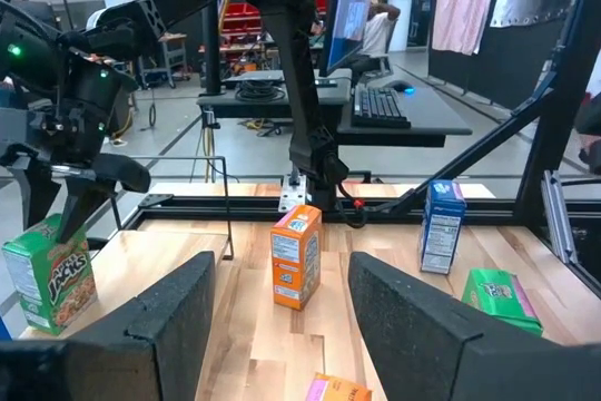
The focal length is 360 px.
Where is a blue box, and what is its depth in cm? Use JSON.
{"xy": [445, 206], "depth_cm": 49.0}
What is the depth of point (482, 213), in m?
0.657
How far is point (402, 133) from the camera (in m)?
0.988
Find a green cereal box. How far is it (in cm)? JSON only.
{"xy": [48, 265], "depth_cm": 39.8}
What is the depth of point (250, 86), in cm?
111.2
